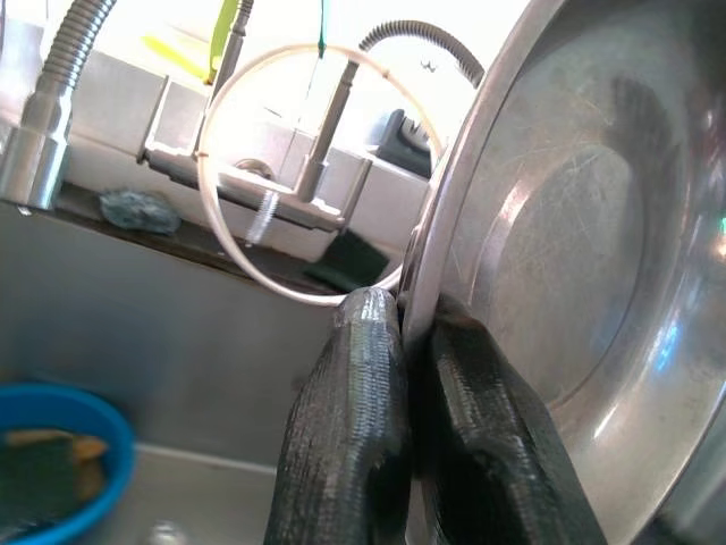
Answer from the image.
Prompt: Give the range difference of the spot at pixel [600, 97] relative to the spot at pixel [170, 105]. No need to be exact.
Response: -27 centimeters

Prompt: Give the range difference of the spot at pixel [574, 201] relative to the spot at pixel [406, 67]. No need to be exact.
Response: -27 centimeters

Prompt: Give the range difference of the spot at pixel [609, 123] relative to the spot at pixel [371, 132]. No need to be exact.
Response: -34 centimeters

